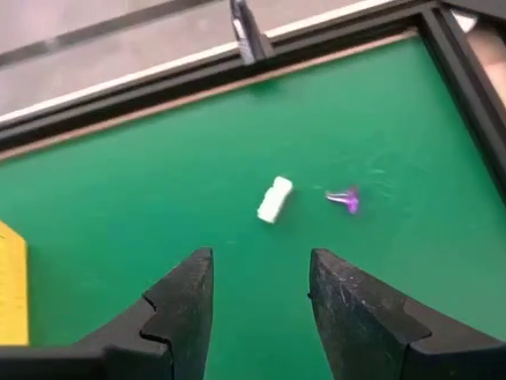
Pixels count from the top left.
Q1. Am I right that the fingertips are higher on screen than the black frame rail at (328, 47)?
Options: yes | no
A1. no

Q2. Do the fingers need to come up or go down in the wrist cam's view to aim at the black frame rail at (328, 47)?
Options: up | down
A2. up

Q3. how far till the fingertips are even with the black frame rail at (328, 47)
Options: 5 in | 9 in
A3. 9 in

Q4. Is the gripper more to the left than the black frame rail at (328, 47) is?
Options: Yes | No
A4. Yes

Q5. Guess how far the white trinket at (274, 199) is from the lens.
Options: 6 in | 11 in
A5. 11 in

